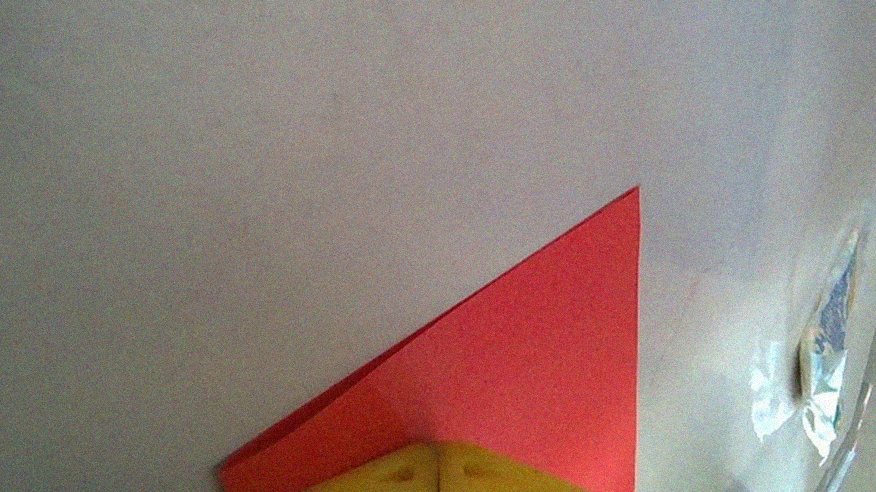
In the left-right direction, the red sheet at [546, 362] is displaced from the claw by 21 millimetres right.
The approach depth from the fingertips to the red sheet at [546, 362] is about 25 millimetres.
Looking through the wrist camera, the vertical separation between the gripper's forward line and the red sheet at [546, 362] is 4 millimetres up.
